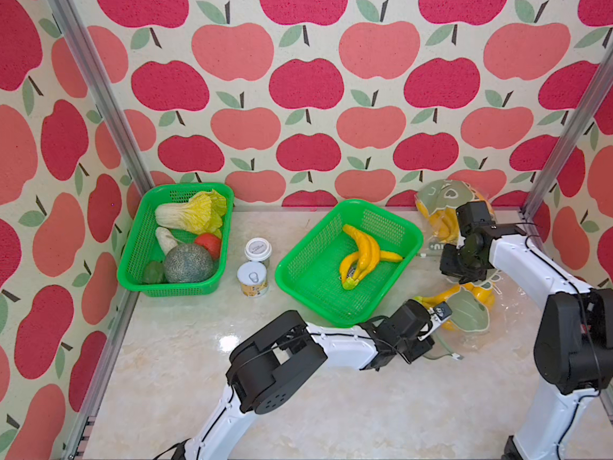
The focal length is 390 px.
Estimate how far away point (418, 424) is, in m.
0.835
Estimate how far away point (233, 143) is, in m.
1.095
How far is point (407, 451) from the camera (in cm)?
79.7
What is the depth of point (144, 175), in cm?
115.3
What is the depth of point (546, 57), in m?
0.919
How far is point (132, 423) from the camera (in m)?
0.836
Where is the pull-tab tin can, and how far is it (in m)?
(252, 276), 1.008 m
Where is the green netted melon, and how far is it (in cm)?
(187, 263), 96.0 cm
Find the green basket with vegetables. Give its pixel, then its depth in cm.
(178, 240), 111.6 cm
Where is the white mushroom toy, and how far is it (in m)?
(166, 241), 1.100 m
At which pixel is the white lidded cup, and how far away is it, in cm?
(258, 250), 104.8 cm
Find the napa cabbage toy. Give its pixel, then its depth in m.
(204, 213), 1.086 m
